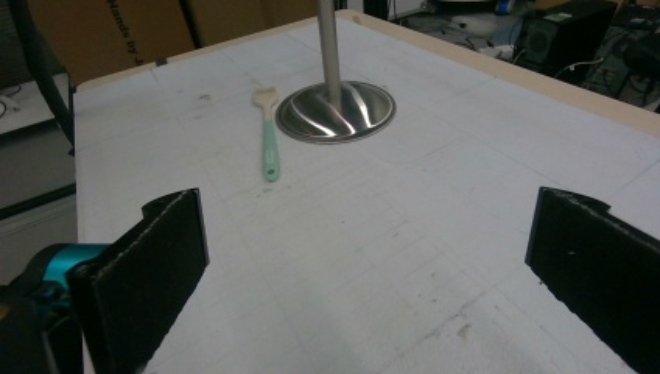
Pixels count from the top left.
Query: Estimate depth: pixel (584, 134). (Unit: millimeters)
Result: 336
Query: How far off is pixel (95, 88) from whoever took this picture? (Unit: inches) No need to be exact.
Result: 21
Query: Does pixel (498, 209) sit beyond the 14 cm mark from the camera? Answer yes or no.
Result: yes
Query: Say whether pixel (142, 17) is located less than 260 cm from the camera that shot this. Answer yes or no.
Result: yes
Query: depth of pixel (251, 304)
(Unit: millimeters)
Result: 231
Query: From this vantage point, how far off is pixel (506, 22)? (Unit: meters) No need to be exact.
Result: 2.38
